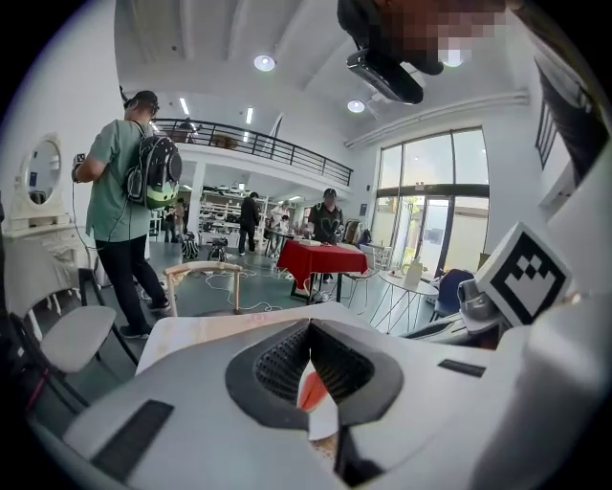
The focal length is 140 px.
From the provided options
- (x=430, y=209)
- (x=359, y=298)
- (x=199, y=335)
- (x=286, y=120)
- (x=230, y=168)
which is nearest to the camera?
(x=199, y=335)

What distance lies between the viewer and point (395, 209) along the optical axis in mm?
4148

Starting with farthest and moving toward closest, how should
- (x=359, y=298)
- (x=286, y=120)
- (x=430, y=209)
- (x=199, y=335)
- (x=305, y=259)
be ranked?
(x=286, y=120) > (x=430, y=209) > (x=359, y=298) > (x=305, y=259) > (x=199, y=335)

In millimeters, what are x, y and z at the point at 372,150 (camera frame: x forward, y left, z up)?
(4502, -2313, 3562)

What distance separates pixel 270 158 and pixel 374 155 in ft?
11.845

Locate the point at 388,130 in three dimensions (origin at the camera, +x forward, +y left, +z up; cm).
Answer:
(361.1, -257.4, 380.6)

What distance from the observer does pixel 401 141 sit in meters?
3.716

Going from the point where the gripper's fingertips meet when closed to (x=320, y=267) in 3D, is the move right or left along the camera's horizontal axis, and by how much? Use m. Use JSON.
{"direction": "right", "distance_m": 0.097}

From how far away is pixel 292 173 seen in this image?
167.31 inches

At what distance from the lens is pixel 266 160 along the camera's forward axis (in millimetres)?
3784

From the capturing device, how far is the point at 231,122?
4896 mm

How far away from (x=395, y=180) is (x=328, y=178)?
223.9 centimetres

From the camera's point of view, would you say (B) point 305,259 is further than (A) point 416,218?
No

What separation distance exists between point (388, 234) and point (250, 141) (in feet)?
17.628

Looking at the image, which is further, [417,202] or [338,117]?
[338,117]

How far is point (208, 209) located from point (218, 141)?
84.78 inches

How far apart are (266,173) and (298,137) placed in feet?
6.880

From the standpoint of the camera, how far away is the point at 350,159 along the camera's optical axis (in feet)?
17.576

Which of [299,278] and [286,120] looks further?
[286,120]

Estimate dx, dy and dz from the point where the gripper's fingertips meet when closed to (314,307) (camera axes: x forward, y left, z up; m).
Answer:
(0.396, -0.011, -0.162)

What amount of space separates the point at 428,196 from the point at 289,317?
4.640m

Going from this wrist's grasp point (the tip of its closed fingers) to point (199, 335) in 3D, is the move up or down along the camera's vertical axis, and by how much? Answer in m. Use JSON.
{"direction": "down", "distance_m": 0.157}

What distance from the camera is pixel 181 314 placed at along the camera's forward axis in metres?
1.027

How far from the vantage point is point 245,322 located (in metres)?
0.362

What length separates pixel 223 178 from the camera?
453.6 cm

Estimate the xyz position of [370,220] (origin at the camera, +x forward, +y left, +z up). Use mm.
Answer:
(4748, -2112, 950)

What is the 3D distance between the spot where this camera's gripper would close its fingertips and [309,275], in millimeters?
1134
